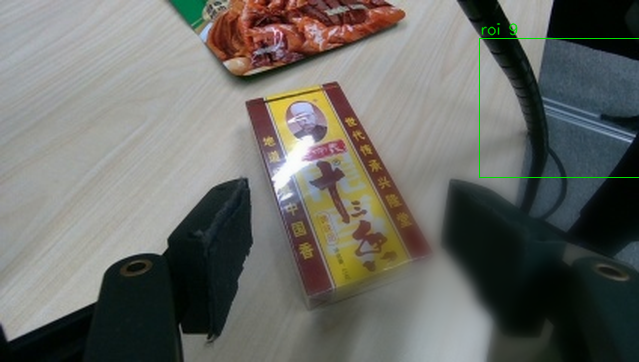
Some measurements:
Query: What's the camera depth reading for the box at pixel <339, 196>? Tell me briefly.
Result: Roughly 15.8 centimetres.
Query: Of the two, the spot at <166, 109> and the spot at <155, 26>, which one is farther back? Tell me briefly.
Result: the spot at <155, 26>
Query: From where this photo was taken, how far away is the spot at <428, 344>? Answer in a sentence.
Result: The depth is 14.6 centimetres.
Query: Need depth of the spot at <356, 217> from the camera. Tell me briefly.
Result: Looks like 15.2 centimetres.
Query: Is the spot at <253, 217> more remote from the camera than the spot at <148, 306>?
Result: yes
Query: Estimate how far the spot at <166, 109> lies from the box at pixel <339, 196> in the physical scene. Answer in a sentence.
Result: It comes to 14.0 centimetres.
